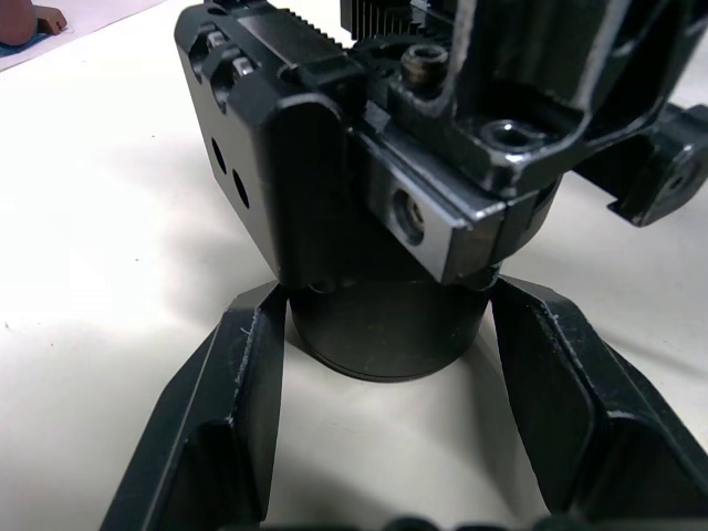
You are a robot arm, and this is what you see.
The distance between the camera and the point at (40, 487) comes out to 8.0cm.
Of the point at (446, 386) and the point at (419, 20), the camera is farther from the point at (446, 386).
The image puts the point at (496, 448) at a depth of 8.6cm.
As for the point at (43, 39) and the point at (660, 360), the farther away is the point at (43, 39).
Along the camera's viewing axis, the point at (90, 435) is 8.6cm out.
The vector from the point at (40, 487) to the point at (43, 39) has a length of 23.1cm.
